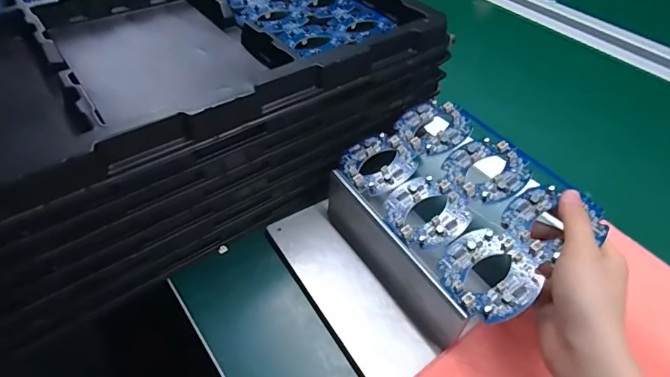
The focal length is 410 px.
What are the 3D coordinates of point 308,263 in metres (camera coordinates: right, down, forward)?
(-0.024, 0.070, 0.385)

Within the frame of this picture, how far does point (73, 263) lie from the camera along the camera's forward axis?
30.9 cm

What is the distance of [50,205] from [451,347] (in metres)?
0.301

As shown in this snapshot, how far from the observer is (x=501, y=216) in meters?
0.327

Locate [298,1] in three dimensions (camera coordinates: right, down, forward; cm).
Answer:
(-4.1, -21.7, 47.9)

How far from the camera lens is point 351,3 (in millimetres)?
485

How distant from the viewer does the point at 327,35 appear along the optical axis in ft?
1.411

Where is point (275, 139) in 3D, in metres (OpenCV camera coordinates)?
(-0.052, -0.043, 0.366)

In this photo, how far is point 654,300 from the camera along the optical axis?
0.388 meters

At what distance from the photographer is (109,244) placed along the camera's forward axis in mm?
319

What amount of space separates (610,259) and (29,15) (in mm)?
533

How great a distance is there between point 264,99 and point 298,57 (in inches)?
2.28

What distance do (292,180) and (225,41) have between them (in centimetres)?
16.3

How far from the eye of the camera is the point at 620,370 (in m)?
0.232

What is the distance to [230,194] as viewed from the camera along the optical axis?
0.371m

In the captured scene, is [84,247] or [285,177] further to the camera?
[285,177]

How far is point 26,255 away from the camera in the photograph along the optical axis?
284 mm

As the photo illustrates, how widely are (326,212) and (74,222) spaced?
0.217 metres

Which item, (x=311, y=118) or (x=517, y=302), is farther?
(x=311, y=118)

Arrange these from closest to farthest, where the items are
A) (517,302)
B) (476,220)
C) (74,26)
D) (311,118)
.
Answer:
1. (517,302)
2. (476,220)
3. (311,118)
4. (74,26)

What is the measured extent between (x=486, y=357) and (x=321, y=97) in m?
0.252

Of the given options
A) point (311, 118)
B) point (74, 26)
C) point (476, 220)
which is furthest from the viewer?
point (74, 26)

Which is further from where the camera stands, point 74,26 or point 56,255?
point 74,26
